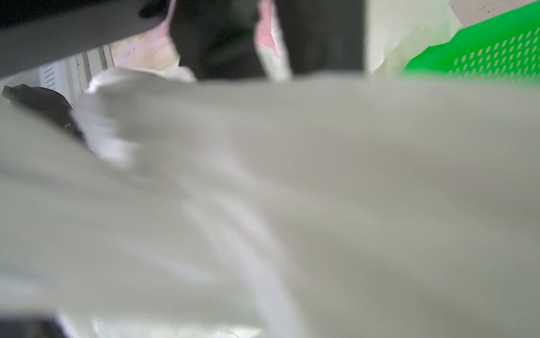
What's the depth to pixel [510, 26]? The depth is 23.0 centimeters.
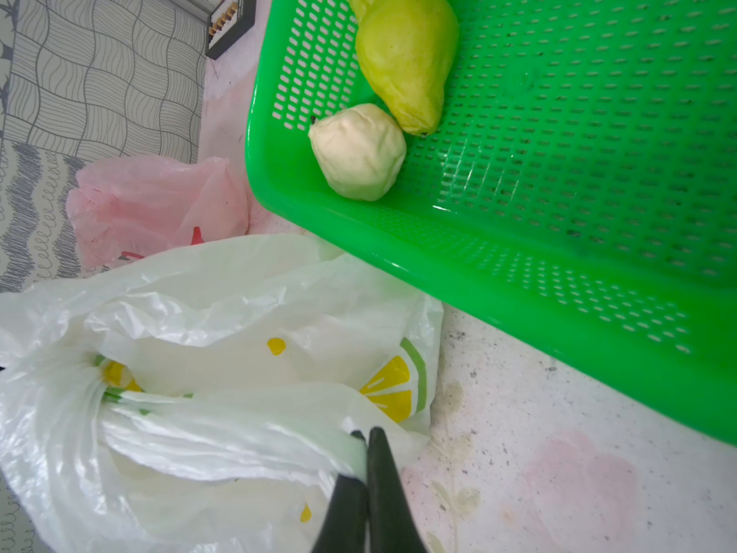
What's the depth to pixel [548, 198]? The depth is 19.9 centimeters.
